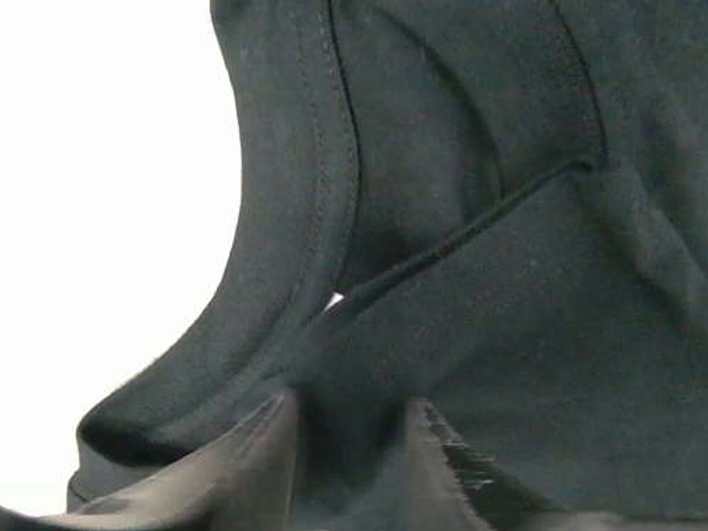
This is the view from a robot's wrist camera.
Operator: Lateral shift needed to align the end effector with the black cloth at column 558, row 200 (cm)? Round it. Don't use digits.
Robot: Five centimetres right
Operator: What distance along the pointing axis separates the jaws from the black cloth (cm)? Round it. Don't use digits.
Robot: Two centimetres
